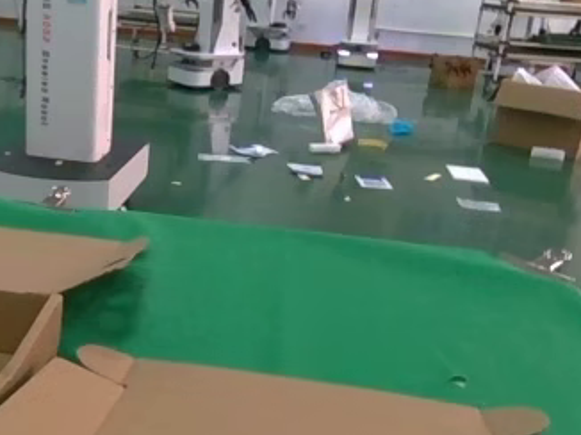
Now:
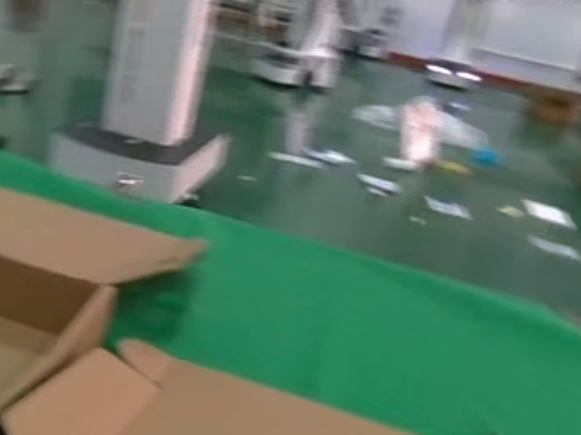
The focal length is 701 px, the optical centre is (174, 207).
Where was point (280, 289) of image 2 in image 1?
[230, 275]
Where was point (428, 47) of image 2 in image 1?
[333, 33]
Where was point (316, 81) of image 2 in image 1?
[232, 80]
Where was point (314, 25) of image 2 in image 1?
[223, 26]
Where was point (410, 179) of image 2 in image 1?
[336, 161]
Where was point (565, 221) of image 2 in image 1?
[486, 180]
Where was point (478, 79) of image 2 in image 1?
[384, 57]
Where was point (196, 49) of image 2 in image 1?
[109, 63]
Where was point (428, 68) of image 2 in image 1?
[337, 53]
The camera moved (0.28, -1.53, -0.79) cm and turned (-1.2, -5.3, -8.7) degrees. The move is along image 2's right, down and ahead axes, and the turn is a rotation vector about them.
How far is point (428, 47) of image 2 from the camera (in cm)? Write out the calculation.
In image 1: (333, 33)
Lens distortion: small
With the camera's turn undone = (333, 33) rotated by (1.2, 5.3, 8.7) degrees = (430, 44)
Shift in y = 44 - 47 = -3 px, too small to triangulate
Depth ≈ 619.9 cm
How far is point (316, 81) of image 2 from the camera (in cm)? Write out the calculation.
In image 1: (232, 80)
Lens distortion: small
With the camera's turn undone = (232, 80) rotated by (1.2, 5.3, 8.7) degrees = (318, 78)
Shift in y = 78 - 81 = -3 px, too small to triangulate
Depth ≈ 572.6 cm
